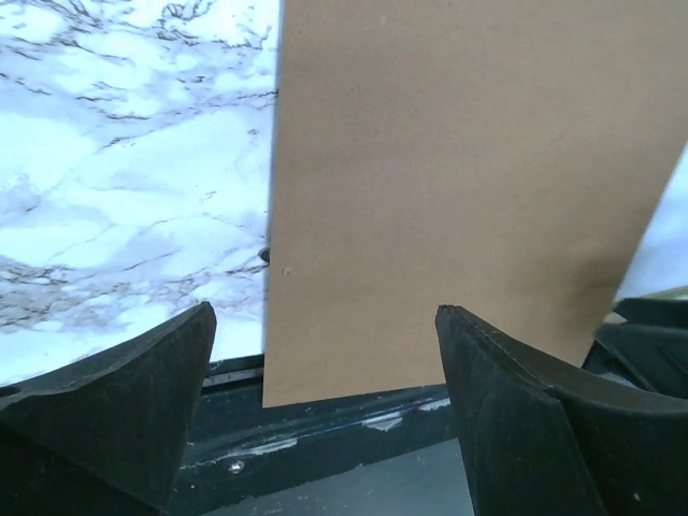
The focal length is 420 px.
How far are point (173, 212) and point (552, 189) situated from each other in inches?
10.56

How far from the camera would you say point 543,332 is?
0.393 meters

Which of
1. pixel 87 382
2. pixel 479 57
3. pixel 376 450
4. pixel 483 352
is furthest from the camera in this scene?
pixel 376 450

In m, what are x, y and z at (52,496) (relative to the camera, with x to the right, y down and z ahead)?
(-0.048, 0.038, 0.068)

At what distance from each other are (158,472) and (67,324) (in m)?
0.172

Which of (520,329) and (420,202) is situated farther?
(520,329)

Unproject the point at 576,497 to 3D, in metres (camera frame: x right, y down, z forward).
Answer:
(0.038, 0.039, 0.069)

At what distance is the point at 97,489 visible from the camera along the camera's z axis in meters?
0.078

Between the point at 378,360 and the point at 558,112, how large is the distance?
0.223 m

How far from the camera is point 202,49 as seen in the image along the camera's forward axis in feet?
0.648

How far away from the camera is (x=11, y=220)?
0.660 feet

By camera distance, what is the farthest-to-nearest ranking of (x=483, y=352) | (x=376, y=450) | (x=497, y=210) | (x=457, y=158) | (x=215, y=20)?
(x=376, y=450)
(x=497, y=210)
(x=457, y=158)
(x=215, y=20)
(x=483, y=352)

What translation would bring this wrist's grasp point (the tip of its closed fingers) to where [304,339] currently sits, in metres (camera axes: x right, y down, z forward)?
(-0.023, 0.035, 0.147)

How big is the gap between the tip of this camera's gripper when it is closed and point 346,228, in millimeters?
128

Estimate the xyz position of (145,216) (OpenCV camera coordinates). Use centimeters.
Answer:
(-10.7, -2.5, 22.3)

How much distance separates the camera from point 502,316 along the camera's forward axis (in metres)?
0.365

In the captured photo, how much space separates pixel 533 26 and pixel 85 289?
11.91 inches

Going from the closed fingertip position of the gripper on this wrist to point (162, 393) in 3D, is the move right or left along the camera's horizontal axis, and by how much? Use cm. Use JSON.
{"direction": "left", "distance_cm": 4.0}

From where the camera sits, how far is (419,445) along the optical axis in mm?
408

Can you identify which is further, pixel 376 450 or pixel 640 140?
pixel 376 450

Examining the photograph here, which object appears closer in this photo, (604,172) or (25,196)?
(25,196)

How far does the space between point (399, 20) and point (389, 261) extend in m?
0.147

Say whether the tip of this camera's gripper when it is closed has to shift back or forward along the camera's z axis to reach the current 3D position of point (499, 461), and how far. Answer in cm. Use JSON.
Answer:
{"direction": "back", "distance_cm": 5.3}

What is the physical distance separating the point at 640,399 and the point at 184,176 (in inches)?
8.41

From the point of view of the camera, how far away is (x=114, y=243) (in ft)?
0.733

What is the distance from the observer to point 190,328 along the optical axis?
0.126 m

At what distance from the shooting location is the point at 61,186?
0.202 meters
